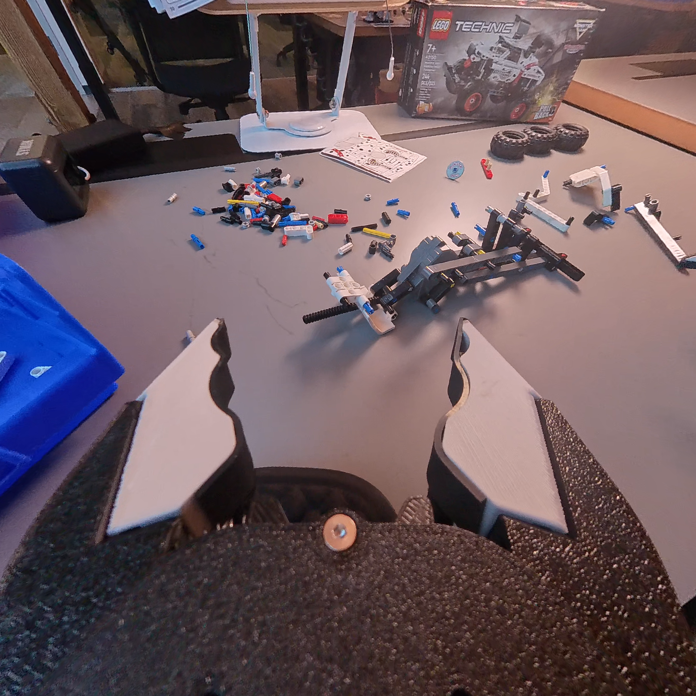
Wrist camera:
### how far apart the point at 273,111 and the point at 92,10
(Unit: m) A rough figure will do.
1.78

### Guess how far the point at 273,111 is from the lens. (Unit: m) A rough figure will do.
2.48

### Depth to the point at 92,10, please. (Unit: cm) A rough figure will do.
249

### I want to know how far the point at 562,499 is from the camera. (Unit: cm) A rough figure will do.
6

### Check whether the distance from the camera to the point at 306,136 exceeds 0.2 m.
yes

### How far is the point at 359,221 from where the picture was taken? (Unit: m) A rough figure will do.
0.35

